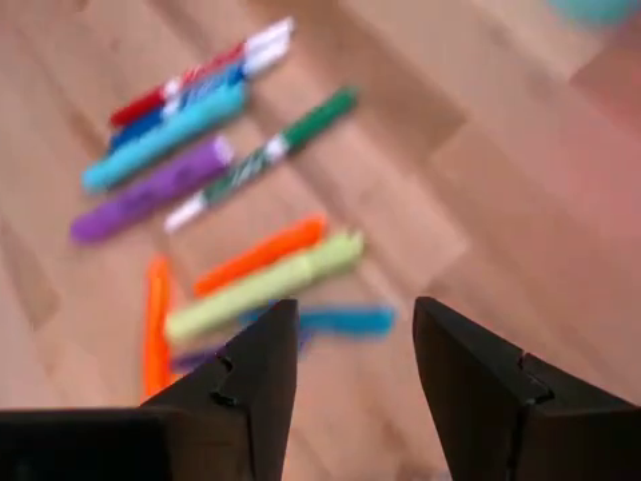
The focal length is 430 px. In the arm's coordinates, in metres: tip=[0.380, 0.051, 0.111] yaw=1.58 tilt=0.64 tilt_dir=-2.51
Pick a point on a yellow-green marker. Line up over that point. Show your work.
Yellow-green marker: pixel (265, 282)
Where the gripper would land: (433, 312)
Error right in the picture ≈ -0.084 m
Error up in the picture ≈ 0.016 m
Picture right, in the arm's axes = (cos(yaw), sin(yaw)) = (cos(1.58), sin(1.58)) = (-0.009, 1.000)
Picture up, in the arm's axes = (-sin(yaw), cos(yaw)) = (-1.000, -0.009)
Move = error right × picture right + error up × picture up = -0.084 × (-0.009, 1.000) + 0.016 × (-1.000, -0.009) = (-0.015, -0.084) m
Target = tip + move = (0.380, 0.051) + (-0.015, -0.084) = (0.365, -0.033) m
Distance to move = √((-0.015)² + (-0.084)²) = 0.085 m
Lined up before moving (within 0.02 m)? 0.085 ≥ 0.02, so no
